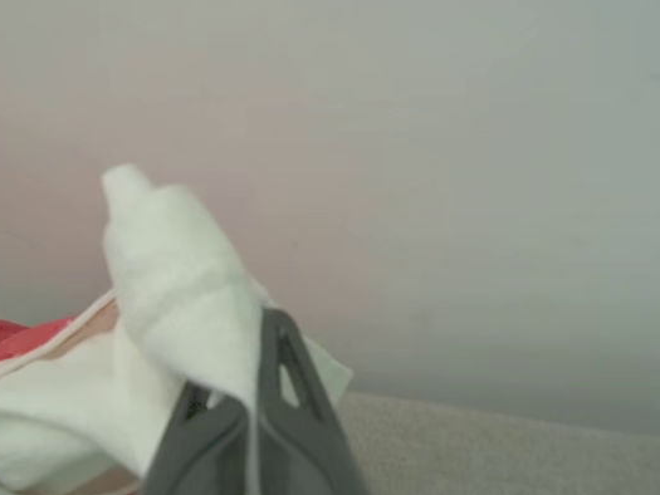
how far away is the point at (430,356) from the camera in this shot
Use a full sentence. The range from the camera to the point at (430,356) is 46.1 centimeters.
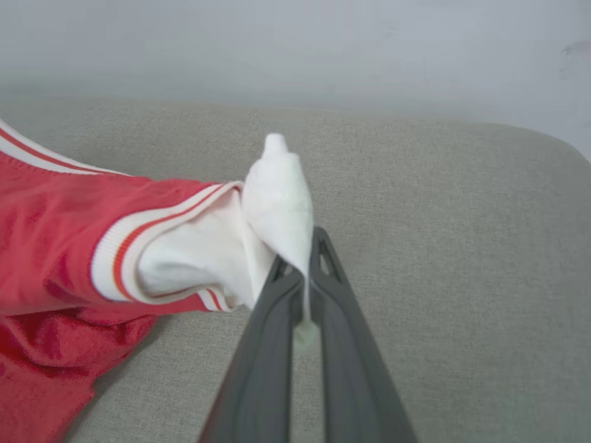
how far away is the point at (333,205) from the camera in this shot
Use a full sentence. The range from the camera to the point at (333,205) is 30.3 centimeters.
